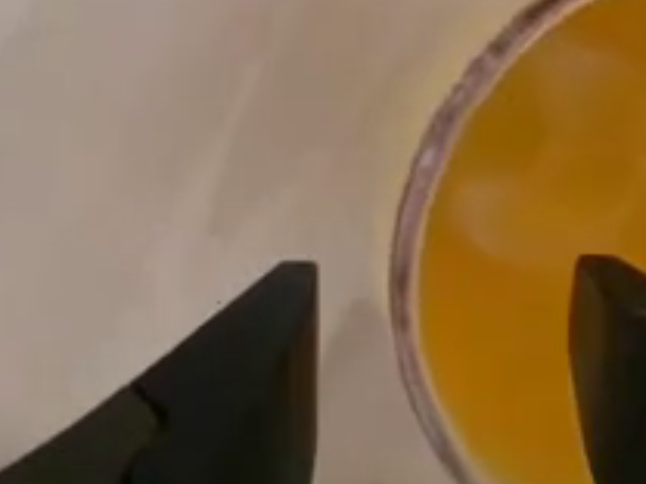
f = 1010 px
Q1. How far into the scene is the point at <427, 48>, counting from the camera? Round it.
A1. about 22 cm

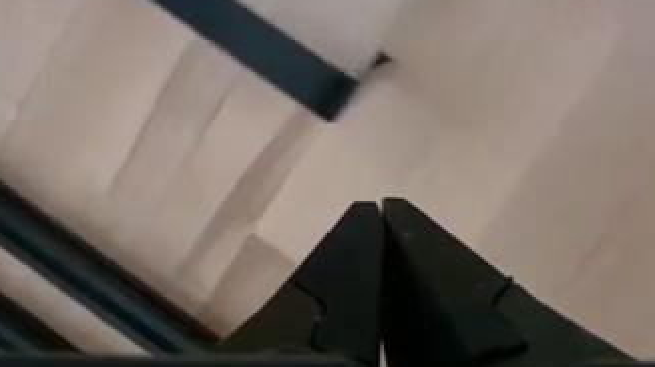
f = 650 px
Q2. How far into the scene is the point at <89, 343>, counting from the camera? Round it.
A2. about 36 cm

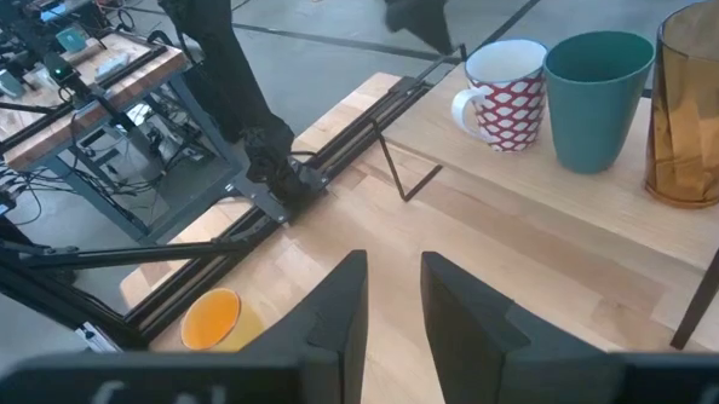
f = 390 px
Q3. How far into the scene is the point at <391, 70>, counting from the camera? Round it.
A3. about 263 cm

